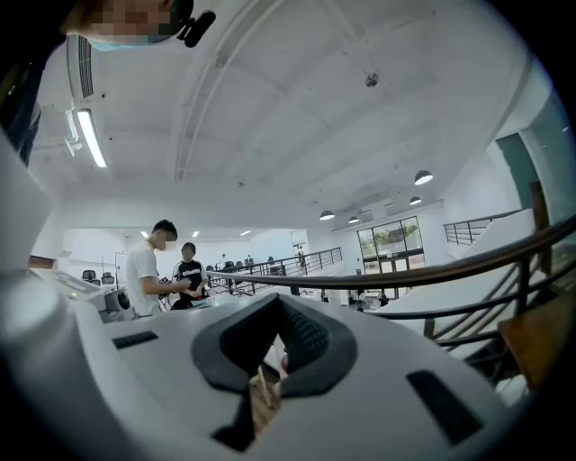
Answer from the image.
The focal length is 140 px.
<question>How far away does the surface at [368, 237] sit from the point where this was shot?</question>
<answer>about 6.3m</answer>
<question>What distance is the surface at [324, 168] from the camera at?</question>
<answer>about 3.9m</answer>
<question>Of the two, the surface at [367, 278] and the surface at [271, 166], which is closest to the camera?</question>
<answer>the surface at [367, 278]</answer>
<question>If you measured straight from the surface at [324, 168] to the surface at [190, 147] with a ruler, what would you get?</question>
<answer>about 3.6m</answer>
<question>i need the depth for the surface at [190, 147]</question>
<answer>about 2.0m</answer>
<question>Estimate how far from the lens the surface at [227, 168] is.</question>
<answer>about 3.2m</answer>
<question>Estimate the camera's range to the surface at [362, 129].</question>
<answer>about 2.4m</answer>
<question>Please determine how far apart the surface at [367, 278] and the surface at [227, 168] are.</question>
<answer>about 3.7m</answer>
